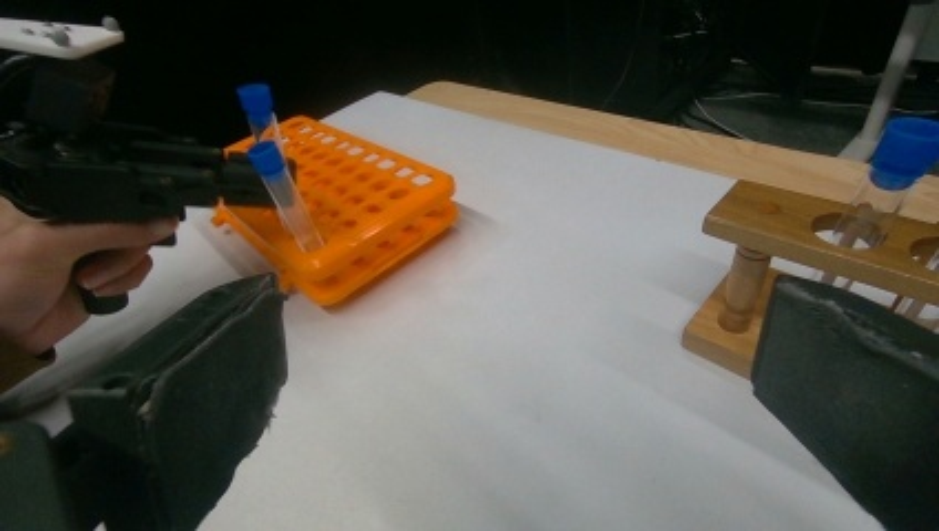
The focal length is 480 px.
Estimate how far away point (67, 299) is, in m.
0.27
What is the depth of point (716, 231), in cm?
19.7
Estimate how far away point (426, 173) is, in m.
0.35
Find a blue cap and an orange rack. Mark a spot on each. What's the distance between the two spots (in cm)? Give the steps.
Blue cap: at (904, 160), depth ~ 15.2 cm
Orange rack: at (377, 195), depth ~ 33.7 cm
Gap in the image plane ~ 20.2 cm
Depth gap = 33.7 - 15.2 = 18.5 cm
Straight-line distance = sqrt(gap in the image plane**2 + depth gap**2) = sqrt(20.2**2 + 18.5**2) = 27.4 cm
